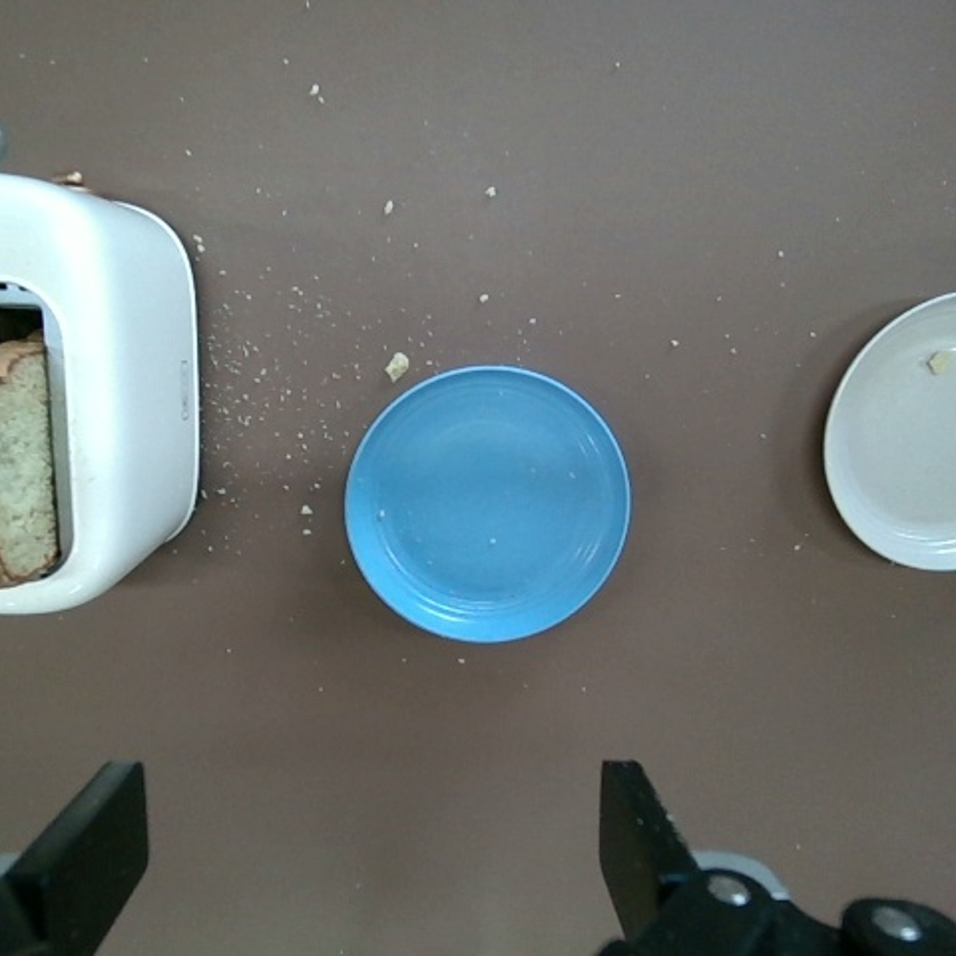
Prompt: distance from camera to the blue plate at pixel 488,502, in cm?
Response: Approximately 55.6 cm.

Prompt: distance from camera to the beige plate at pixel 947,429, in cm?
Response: Approximately 54.4 cm.

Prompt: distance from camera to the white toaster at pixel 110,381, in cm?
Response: Approximately 38.4 cm.

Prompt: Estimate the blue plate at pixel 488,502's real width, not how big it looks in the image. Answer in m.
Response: Approximately 0.199 m.

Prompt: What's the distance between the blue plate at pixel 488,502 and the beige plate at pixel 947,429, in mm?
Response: Approximately 330 mm.

